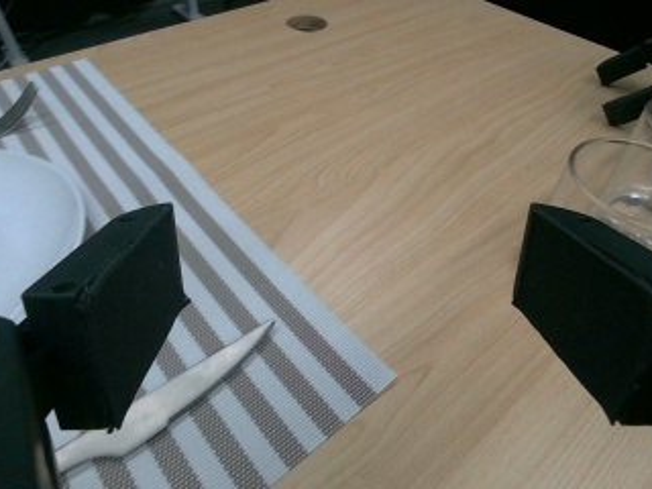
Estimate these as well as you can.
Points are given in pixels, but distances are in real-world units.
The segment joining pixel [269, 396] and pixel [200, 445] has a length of 4 cm.
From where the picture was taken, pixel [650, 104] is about 27 cm away.
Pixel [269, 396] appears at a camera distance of 23 cm.
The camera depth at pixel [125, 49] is 47 cm.
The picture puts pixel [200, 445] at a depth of 21 cm.
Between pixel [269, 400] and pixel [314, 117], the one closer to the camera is pixel [269, 400].
